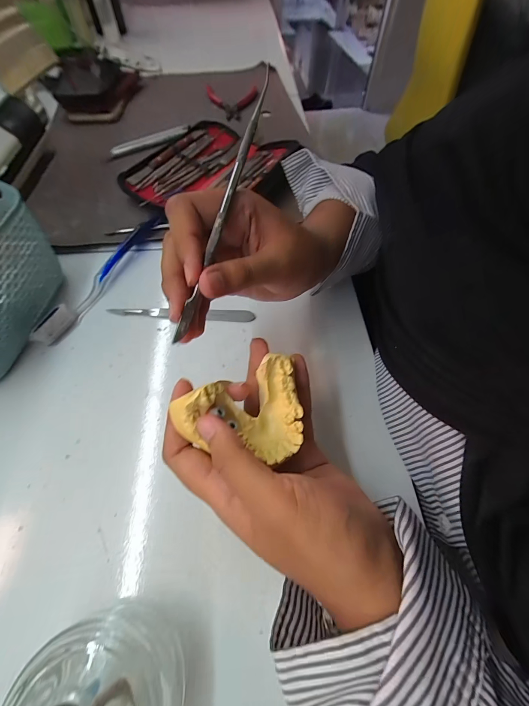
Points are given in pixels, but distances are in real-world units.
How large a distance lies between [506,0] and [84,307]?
1.397m

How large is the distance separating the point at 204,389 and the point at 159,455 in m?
0.103

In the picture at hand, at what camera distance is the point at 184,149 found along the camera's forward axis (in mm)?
404

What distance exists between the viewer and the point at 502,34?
909 mm

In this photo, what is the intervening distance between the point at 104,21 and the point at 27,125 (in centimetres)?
52.4

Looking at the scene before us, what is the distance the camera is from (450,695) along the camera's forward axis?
109mm

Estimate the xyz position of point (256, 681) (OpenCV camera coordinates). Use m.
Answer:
(-0.004, 0.175, 0.160)

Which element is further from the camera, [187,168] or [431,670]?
[187,168]

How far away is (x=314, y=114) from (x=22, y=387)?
2.363 m

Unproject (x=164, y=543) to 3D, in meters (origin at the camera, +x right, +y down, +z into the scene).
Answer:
(-0.065, 0.123, 0.195)

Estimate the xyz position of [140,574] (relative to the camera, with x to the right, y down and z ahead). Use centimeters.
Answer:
(-7.6, 13.6, 18.4)

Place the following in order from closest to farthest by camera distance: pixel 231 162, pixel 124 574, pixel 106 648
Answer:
pixel 106 648 < pixel 124 574 < pixel 231 162

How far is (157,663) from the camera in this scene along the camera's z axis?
0.520 feet

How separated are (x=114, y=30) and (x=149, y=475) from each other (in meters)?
0.960

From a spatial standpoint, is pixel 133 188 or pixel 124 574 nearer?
pixel 124 574

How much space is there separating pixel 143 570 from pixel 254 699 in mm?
88

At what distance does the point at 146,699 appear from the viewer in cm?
14.5

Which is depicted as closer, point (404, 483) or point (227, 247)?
point (227, 247)

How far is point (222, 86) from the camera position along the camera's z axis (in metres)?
0.601

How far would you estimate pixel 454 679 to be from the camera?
0.112 m

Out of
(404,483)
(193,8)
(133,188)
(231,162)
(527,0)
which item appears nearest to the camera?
(404,483)

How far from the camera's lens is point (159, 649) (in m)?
0.163

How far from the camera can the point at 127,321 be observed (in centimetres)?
28.7
